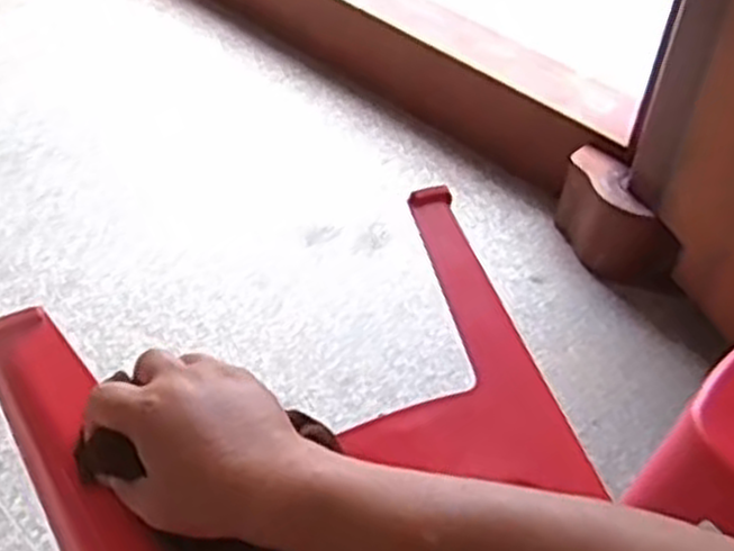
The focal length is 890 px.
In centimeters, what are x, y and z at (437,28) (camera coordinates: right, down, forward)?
(16.7, -58.5, 206.2)

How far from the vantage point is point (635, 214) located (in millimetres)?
1641

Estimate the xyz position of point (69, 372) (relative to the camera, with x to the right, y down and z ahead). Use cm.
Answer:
(-19.1, 6.0, 58.6)

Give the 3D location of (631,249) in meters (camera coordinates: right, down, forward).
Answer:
(0.489, -0.052, 1.653)

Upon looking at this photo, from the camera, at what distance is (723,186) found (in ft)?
4.997

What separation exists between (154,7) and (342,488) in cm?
229.7

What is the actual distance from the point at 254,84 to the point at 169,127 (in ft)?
0.781

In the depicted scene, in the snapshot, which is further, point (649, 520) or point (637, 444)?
point (637, 444)

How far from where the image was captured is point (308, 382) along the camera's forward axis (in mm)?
1573

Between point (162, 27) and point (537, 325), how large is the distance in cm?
136.8

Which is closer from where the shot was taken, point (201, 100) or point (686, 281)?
point (686, 281)

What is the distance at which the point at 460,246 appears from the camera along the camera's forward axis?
28.18 inches

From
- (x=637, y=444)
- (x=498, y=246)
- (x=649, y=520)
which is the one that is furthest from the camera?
(x=498, y=246)

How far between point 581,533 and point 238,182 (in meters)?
1.700

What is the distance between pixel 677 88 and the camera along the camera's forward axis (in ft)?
5.187

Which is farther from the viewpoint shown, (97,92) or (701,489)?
(97,92)

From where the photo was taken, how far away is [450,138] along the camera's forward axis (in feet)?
7.037

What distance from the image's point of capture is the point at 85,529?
21.41 inches

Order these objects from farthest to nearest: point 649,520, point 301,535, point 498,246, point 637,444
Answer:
point 498,246, point 637,444, point 301,535, point 649,520

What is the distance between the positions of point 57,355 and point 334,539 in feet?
0.799

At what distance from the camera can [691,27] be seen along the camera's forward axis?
59.21 inches

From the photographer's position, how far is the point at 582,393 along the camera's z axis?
61.15 inches

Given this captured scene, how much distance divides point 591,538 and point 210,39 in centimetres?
214.6
